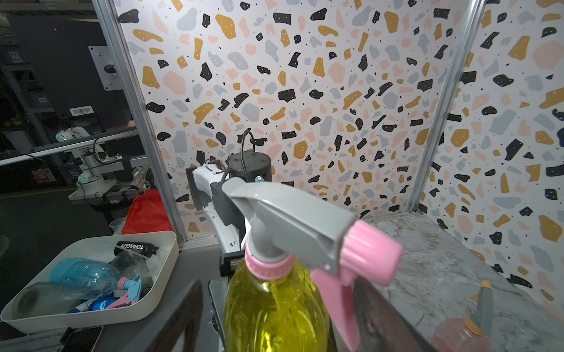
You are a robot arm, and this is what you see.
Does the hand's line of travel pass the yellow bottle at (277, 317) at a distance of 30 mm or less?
No
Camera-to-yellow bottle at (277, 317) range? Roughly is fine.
123 mm
